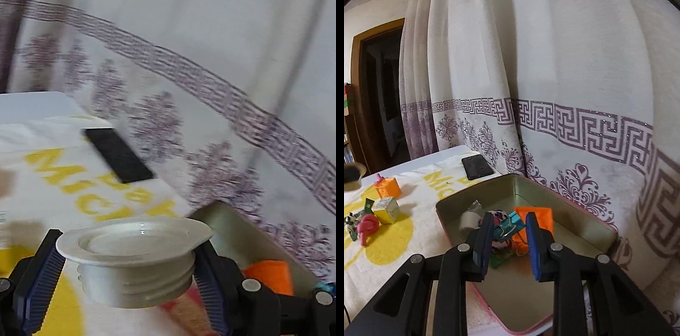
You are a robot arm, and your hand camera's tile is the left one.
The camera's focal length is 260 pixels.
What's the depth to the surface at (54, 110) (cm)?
54.6 cm
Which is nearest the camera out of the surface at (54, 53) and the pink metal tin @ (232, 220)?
the pink metal tin @ (232, 220)
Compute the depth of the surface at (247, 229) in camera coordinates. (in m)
0.383 m
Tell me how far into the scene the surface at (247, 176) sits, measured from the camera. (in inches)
14.9 in
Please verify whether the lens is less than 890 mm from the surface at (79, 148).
yes
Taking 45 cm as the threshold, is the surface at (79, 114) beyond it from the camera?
yes
